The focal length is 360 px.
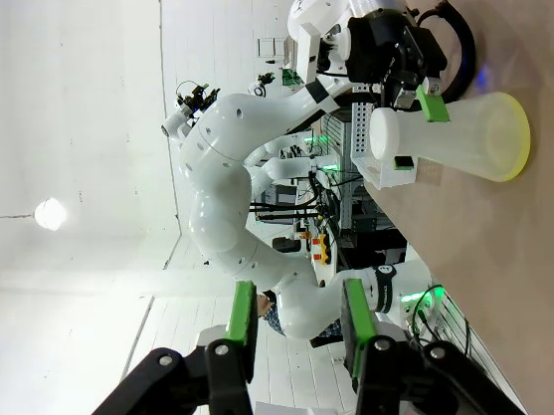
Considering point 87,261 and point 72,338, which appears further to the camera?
point 87,261

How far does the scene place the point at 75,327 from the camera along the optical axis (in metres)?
3.378

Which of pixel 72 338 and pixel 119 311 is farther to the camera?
pixel 119 311

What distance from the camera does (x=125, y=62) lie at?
380.6 cm

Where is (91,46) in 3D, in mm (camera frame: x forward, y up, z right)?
(3635, 1938, -2267)

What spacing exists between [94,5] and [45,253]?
3.481 meters

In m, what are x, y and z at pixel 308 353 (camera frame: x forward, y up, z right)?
(3.209, -1.390, 0.296)

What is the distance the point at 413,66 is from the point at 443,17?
182 millimetres

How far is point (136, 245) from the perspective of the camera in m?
4.784

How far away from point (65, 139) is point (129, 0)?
1947 millimetres

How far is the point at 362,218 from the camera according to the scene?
211.4cm

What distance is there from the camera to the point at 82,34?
3545 millimetres

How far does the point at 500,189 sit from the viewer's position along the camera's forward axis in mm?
379

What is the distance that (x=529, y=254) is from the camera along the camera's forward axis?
0.326m

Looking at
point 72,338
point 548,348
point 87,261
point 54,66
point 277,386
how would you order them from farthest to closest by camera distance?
point 87,261 > point 54,66 > point 72,338 > point 277,386 > point 548,348

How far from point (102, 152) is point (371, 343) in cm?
478.1

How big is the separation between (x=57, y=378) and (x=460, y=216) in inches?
145.61

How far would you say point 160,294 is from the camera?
3.961 metres

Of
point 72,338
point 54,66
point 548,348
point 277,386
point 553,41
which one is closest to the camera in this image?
point 553,41

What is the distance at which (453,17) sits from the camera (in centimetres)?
38.9

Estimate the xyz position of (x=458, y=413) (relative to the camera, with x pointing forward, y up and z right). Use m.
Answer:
(0.079, -0.057, 0.049)

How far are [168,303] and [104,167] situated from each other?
1966 mm

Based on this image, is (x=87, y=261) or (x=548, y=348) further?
(x=87, y=261)
